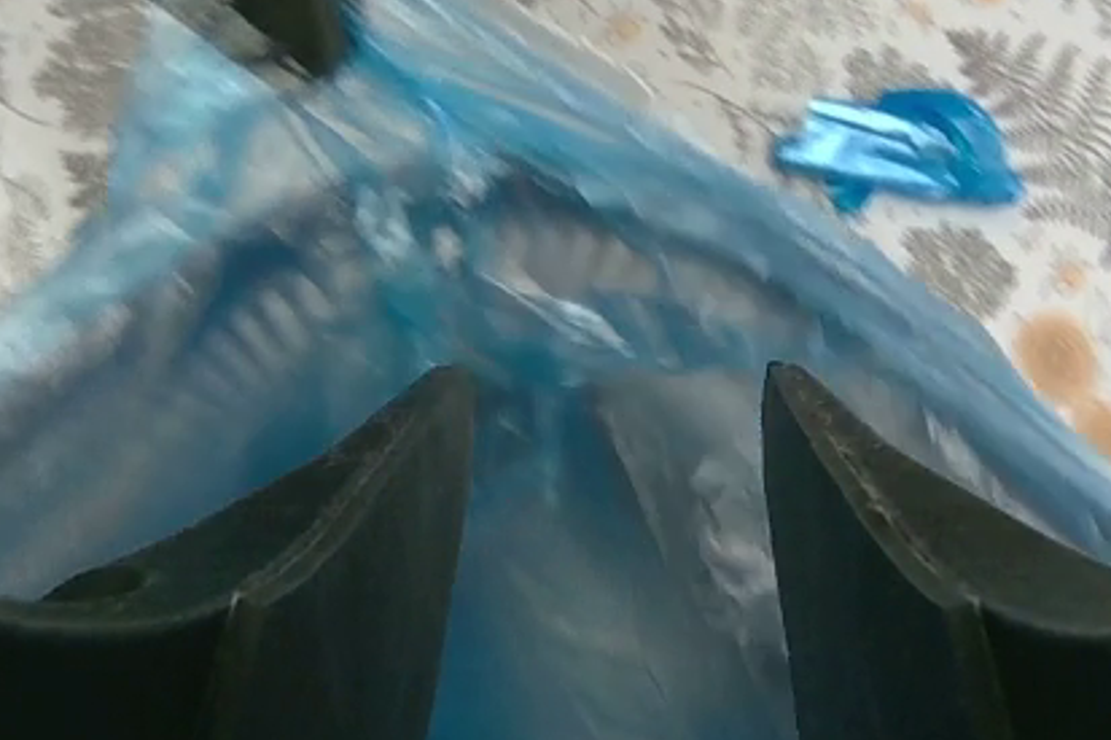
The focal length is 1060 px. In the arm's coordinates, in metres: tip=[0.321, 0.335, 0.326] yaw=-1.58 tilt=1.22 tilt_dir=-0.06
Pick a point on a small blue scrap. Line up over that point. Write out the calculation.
Small blue scrap: at (921, 143)
Where the gripper would land: (515, 543)
Error right in the image ≈ 0.177 m
Error up in the image ≈ 0.179 m
Image right, in the arm's axes = (cos(yaw), sin(yaw)) = (cos(-1.58), sin(-1.58)) = (-0.009, -1.000)
Image up, in the arm's axes = (-sin(yaw), cos(yaw)) = (1.000, -0.009)
Move = error right * image right + error up * image up = 0.177 * (-0.009, -1.000) + 0.179 * (1.000, -0.009) = (0.177, -0.179) m
Goal = tip + move = (0.321, 0.335) + (0.177, -0.179) = (0.498, 0.156) m
Length of the move = sqrt(0.177^2 + (-0.179)^2) = 0.252 m
Lined up before moving (within 0.02 m)? 0.252 >= 0.02, so no
